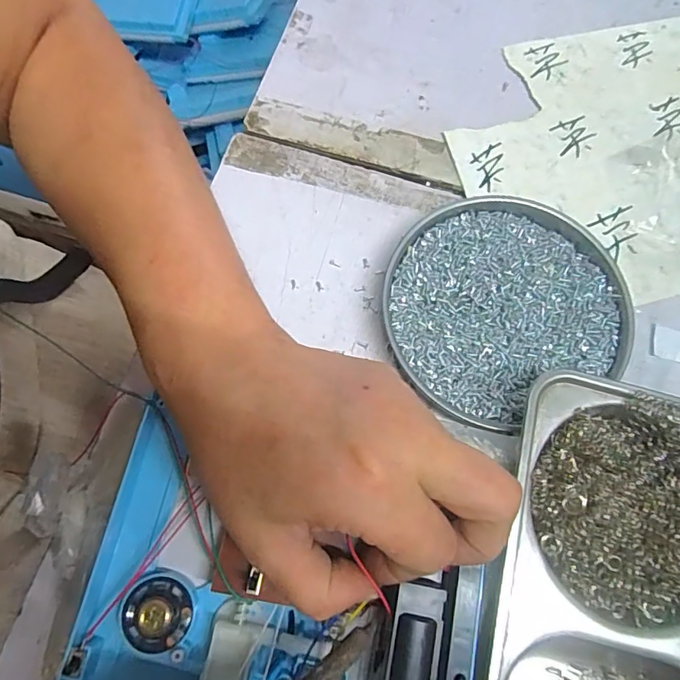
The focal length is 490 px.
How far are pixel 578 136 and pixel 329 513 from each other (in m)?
0.308

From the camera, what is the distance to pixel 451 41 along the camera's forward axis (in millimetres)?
362

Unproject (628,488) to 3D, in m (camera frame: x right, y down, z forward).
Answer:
(0.134, 0.069, 0.226)

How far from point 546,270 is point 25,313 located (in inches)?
13.92

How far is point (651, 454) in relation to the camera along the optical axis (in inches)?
9.13

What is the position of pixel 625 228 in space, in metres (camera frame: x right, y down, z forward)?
(0.181, -0.071, 0.310)

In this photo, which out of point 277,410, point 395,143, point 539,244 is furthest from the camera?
point 395,143

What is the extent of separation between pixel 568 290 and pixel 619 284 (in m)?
0.027

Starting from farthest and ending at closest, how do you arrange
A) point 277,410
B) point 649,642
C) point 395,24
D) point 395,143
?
1. point 395,24
2. point 395,143
3. point 649,642
4. point 277,410

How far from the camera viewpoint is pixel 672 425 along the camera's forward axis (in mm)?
236

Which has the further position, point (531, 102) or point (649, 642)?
point (531, 102)

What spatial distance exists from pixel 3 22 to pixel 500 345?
28.5 cm

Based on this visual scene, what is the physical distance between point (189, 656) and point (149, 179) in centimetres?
20.8

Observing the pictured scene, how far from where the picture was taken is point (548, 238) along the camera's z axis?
0.297 m

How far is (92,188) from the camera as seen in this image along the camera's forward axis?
22.7 cm

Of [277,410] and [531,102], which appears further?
[531,102]

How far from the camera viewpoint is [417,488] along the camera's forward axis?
162 millimetres

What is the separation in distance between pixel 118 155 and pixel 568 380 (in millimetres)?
238

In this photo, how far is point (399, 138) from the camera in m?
0.332

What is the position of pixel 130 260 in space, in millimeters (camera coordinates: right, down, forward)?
(-85, -32, 203)

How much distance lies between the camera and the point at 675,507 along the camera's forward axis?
0.223m

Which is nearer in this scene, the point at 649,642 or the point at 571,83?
the point at 649,642

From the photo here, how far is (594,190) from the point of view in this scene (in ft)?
1.046
